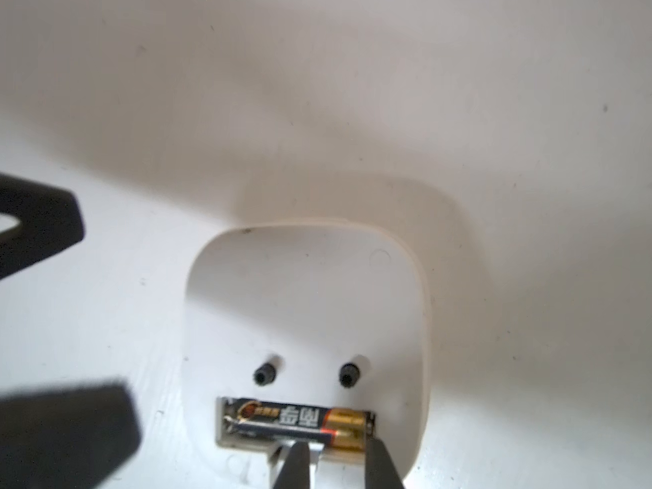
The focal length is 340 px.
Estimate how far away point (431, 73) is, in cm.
14.2
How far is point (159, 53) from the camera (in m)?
0.165
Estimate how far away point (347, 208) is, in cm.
14.6
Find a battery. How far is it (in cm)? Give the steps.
Pixel: (341, 428)
Endpoints: (221, 413), (372, 432)
Size in the image = sqrt((372 - 221)^2 + (432 - 413)^2) = 152 px
True size ≈ 6.1 cm
Depth = focal length * true size / size in the image = 340 * 6.1 / 152 = 13.6 cm
